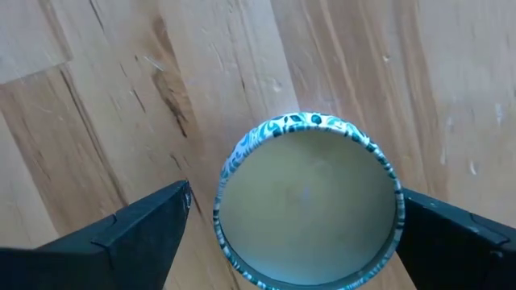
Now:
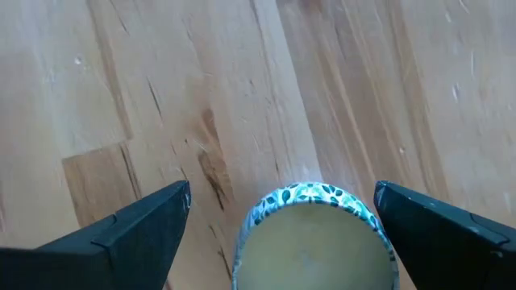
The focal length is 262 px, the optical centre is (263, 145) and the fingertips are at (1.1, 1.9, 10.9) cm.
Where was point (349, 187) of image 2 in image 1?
[326, 104]
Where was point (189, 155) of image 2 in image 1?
[141, 75]
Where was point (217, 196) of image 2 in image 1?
[177, 122]
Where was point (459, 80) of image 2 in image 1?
out of view
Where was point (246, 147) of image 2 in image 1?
[206, 62]
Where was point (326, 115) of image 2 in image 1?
[299, 21]
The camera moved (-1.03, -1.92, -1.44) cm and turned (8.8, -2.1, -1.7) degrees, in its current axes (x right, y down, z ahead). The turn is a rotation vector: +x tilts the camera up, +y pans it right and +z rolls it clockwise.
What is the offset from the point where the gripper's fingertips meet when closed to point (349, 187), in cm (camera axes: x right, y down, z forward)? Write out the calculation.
In image 1: (326, 104)
Lens distortion: small
Without the rotation = (326, 104) rotated by (-8.8, 2.1, 1.7) degrees = (336, 146)
Parallax in y = 146 - 187 = -41 px
Pixels from centre = 146 - 145 = 1 px
Depth = (focal length × move down - pixels from centre × move ahead) / parallax = (262 × (-1.92) - 1 × (-1.44)) / (-41) = (-503.04 - (-1.44)) / (-41) = -501.6 / (-41) = 12.2 cm
Right of the camera = (x - centre x) × depth / focal length = (349 - 263) × 12.2 / 262 = 4.0 cm
Down from the camera = (y - centre y) × depth / focal length = (187 - 145) × 12.2 / 262 = 2.0 cm
From the fingertips = (right, down, depth) - fingertips = (4.0, 2.0, 12.2) - (1.1, 1.9, 10.9) = (2.9, 0.1, 1.3) cm
Would closing now pinch that exact spot? maybe
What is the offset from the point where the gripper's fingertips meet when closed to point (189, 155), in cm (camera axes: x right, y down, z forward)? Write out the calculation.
In image 1: (141, 75)
Lens distortion: small
Without the rotation = (141, 75) rotated by (-8.8, 2.1, 1.7) degrees = (157, 114)
Parallax in y = 114 - 155 = -41 px
Pixels from centre = 114 - 145 = -31 px
Depth = (focal length × move down - pixels from centre × move ahead) / parallax = (262 × (-1.92) - (-31) × (-1.44)) / (-41) = (-503.04 - 44.64) / (-41) = -547.68 / (-41) = 13.4 cm
Right of the camera = (x - centre x) × depth / focal length = (189 - 263) × 13.4 / 262 = -3.8 cm
Down from the camera = (y - centre y) × depth / focal length = (155 - 145) × 13.4 / 262 = 0.5 cm
From the fingertips = (right, down, depth) - fingertips = (-3.8, 0.5, 13.4) - (1.1, 1.9, 10.9) = (-4.9, -1.4, 2.5) cm
Would closing now pinch that exact spot? no
